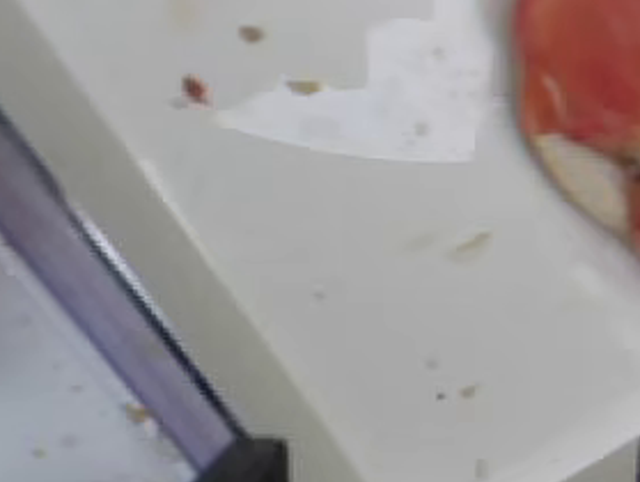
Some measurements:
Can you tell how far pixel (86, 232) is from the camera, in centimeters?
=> Roughly 19.9 cm from the viewpoint.
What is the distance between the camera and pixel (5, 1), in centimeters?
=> Somewhere near 20.6 cm.
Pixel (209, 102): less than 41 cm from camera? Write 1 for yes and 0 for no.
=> 1
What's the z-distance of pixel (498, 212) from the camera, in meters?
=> It's 0.232 m away.
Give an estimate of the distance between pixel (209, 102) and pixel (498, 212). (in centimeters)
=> About 6.3 cm.
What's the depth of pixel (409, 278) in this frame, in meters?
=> It's roughly 0.236 m from the lens.
